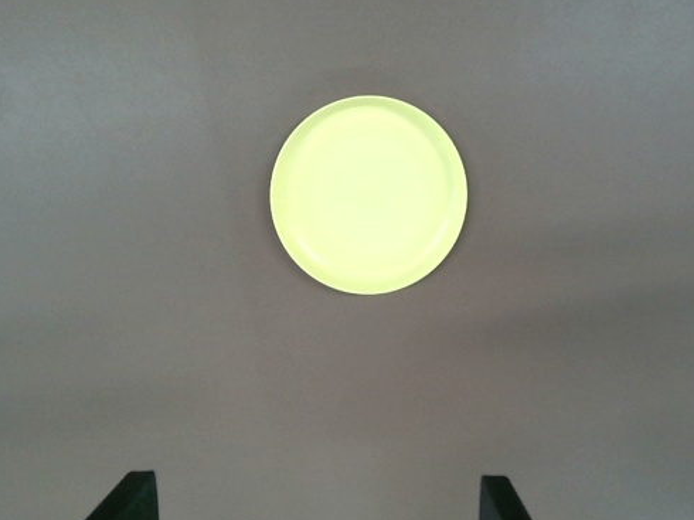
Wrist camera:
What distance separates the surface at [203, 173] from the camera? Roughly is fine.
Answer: Depth: 53 centimeters.
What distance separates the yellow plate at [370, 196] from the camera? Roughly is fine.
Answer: Depth: 53 centimeters.
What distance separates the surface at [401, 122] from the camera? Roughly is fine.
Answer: Depth: 51 centimeters.
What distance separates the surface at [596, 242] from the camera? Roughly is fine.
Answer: Depth: 54 centimeters.
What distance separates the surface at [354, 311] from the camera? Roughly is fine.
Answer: Depth: 55 centimeters.
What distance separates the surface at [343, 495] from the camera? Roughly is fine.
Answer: Depth: 60 centimeters.
